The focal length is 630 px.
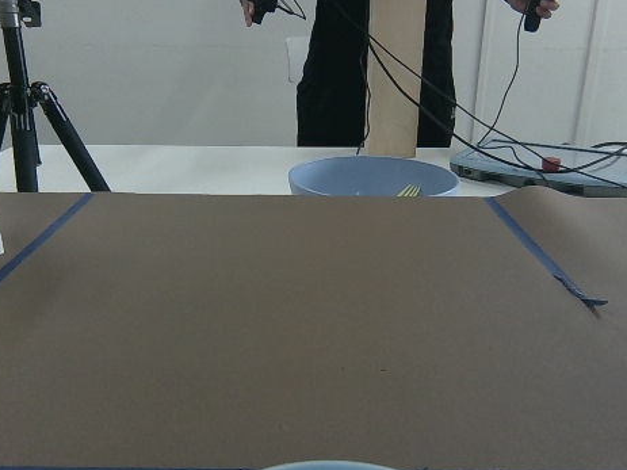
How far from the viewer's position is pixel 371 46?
45.90 inches

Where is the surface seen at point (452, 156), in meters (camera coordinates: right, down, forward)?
(0.273, -0.154, 1.239)

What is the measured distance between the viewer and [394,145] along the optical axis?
1209 mm

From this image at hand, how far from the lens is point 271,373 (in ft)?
1.099

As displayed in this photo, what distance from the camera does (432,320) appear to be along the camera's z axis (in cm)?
39.3

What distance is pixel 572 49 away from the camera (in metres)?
2.458

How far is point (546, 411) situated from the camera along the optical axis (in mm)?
309

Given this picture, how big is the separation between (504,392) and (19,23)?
0.691m

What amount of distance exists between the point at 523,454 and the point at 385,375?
82 millimetres

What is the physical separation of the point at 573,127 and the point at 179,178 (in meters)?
2.001

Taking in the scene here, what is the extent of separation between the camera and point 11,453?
0.897ft

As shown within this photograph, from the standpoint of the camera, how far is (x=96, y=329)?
0.375 metres

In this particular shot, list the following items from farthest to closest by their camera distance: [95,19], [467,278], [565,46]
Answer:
1. [565,46]
2. [95,19]
3. [467,278]

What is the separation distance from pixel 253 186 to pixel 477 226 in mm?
533

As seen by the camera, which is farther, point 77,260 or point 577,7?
point 577,7

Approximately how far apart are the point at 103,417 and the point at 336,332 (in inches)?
5.56

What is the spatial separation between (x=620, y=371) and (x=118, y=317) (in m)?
0.292

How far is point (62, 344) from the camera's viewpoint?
1.178ft

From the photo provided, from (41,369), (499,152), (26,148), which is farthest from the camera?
(499,152)

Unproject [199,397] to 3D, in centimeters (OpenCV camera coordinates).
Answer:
(-5.7, 8.1, 31.4)

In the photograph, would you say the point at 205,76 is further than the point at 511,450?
Yes

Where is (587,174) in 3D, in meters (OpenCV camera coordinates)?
(0.422, -0.094, 0.979)
